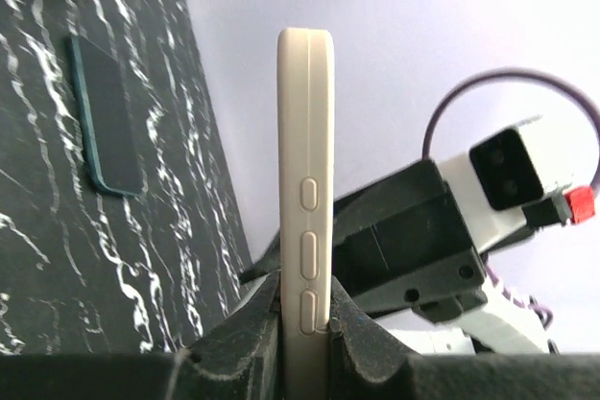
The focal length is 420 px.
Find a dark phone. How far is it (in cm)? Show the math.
Location: (112, 162)
Endpoints: (88, 40), (119, 194)
Apparent size = √((119 - 88)² + (194 - 40)²) = 157 px
Real size ≈ 14.8 cm
Depth = focal length · real size / apparent size = 420 · 14.8 / 157 = 39.6 cm
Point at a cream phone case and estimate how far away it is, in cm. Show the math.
Location: (304, 45)
Endpoints: (280, 244), (330, 244)
Apparent size = 330 - 280 = 50 px
Real size ≈ 1.1 cm
Depth = focal length · real size / apparent size = 420 · 1.1 / 50 = 9.2 cm
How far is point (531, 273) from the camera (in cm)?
74.9
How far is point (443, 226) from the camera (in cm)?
23.3
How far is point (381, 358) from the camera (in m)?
0.08
